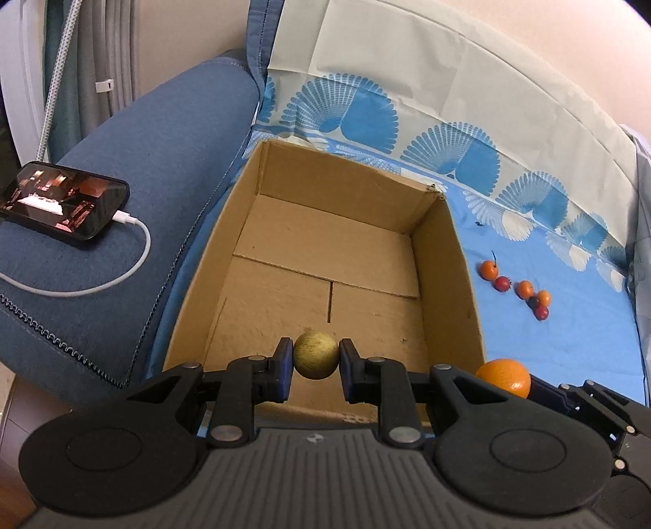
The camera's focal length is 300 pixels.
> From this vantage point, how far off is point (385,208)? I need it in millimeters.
455 millimetres.
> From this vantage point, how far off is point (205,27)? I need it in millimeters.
601 millimetres.
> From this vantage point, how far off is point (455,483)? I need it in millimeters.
42 millimetres.
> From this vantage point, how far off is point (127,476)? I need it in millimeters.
39 millimetres.
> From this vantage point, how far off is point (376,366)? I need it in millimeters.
102 millimetres.
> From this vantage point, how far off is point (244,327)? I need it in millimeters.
326 millimetres.
